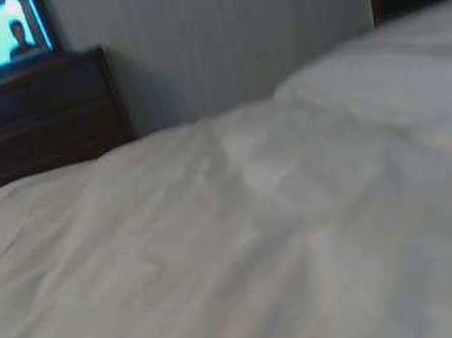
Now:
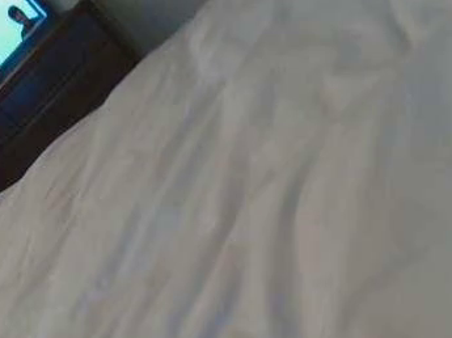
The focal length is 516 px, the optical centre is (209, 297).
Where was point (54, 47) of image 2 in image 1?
[47, 79]
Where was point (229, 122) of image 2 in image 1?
[335, 291]
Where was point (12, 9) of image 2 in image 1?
[14, 24]
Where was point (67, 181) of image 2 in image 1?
[36, 244]
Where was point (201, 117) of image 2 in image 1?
[274, 257]
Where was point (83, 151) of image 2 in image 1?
[63, 211]
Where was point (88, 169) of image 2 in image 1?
[70, 242]
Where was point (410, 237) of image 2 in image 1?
out of view
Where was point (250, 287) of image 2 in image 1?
out of view
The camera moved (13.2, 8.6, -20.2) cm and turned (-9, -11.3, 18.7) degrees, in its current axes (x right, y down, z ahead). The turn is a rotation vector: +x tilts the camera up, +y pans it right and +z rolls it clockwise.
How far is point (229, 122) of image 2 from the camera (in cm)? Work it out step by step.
Same point in image 1: (335, 291)
Lens distortion: small
Corrected for the turn = (335, 291) rotated by (9, 11.3, -18.7) degrees = (429, 145)
Parallax in x = 429 - 229 = 200 px
Pixels from centre = 429 - 209 = 220 px
Depth = (focal length × move right - pixels from centre × move ahead) / parallax = (516 × 13.2 - 220 × (-20.2)) / 200 = (6811.2 - (-4444)) / 200 = 11255.2 / 200 = 56.3 cm
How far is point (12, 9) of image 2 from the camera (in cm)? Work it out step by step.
Same point in image 1: (14, 24)
Lens distortion: small
Corrected for the turn = (14, 24) rotated by (9, 11.3, -18.7) degrees = (21, 1)
Parallax in x = 21 - 12 = 9 px, too small to triangulate
Estimated depth ≈ 293.8 cm
